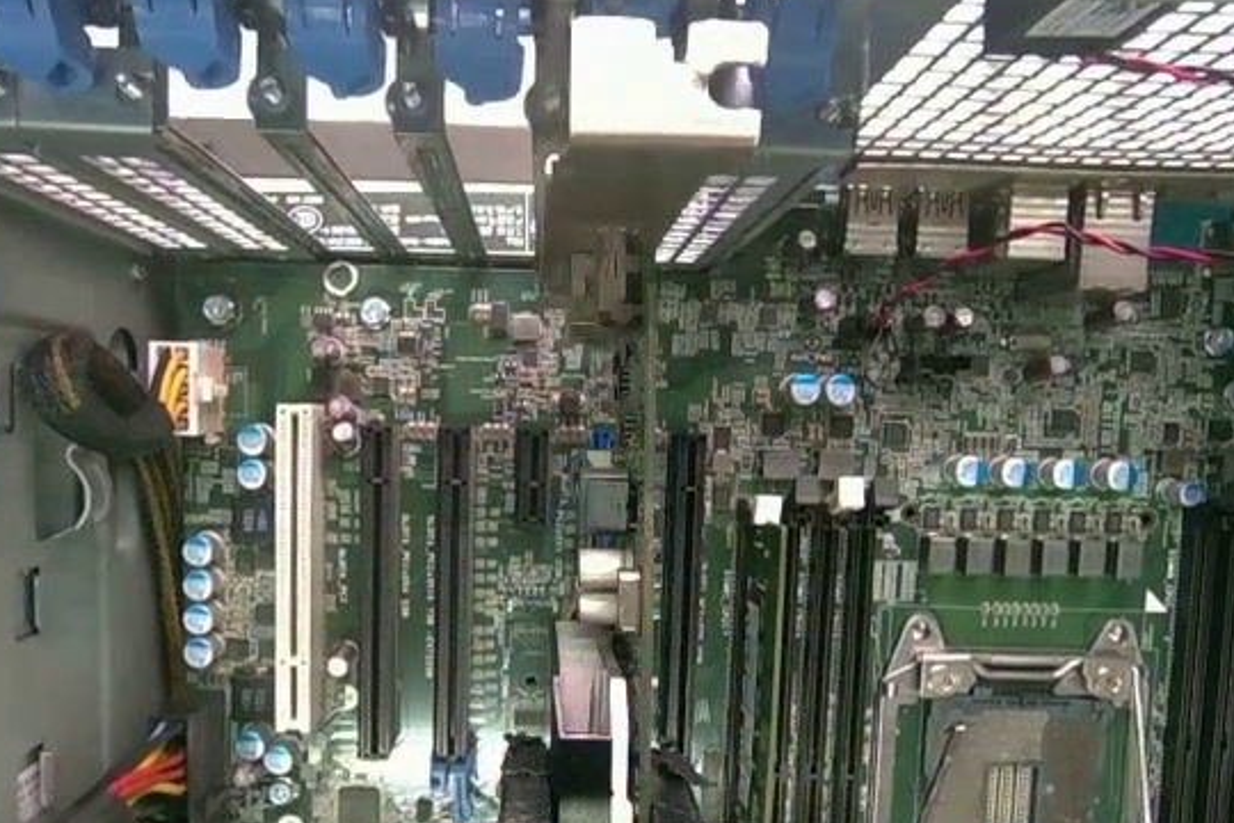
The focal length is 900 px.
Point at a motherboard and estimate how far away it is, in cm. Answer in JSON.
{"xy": [896, 620], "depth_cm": 24.7}
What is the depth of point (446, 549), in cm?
24.1
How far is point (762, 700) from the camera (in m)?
0.25
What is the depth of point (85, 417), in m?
0.18
